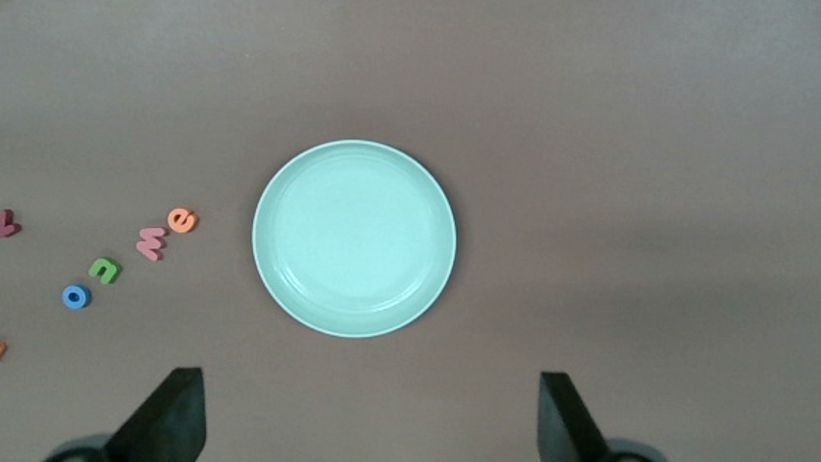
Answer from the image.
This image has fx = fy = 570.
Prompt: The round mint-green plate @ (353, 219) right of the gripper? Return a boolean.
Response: False

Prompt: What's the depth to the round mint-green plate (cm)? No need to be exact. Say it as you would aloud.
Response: Fifty-seven centimetres

